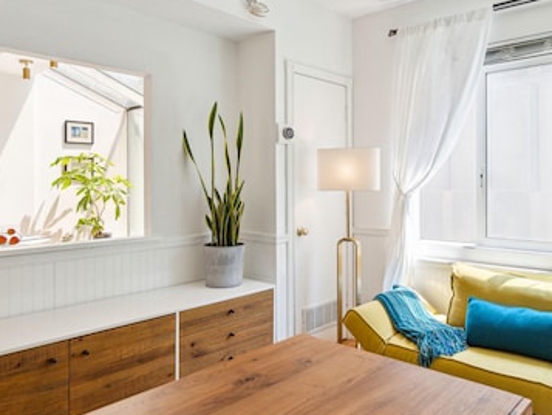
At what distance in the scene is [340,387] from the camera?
1.21 meters

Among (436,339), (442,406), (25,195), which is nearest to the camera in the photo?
(442,406)

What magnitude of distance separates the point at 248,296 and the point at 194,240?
0.60 m

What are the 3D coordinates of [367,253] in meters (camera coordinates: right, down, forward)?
(0.76, 0.37, 3.59)

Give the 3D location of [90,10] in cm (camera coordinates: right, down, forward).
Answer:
(-101, -110, 263)

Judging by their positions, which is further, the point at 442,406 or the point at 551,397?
the point at 551,397

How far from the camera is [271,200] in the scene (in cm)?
317

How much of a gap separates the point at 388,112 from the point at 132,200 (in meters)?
2.00

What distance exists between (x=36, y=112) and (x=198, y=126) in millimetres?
2251

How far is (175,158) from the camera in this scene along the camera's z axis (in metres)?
3.05

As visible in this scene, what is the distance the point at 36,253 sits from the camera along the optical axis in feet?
8.22

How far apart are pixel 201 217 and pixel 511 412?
8.11 feet

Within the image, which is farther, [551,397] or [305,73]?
[305,73]

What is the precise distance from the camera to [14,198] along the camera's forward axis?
4.52m

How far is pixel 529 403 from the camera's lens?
42.2 inches

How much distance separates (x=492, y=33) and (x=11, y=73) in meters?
4.18

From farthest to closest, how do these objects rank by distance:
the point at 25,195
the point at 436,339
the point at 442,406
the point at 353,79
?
the point at 25,195 > the point at 353,79 > the point at 436,339 > the point at 442,406

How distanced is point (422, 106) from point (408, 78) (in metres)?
0.25

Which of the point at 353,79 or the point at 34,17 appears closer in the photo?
the point at 34,17

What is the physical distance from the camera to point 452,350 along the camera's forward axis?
2321 millimetres

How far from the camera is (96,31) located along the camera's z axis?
2658 millimetres

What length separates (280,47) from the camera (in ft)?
10.3

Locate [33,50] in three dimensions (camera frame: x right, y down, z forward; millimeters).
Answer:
(-1196, -794, 2429)
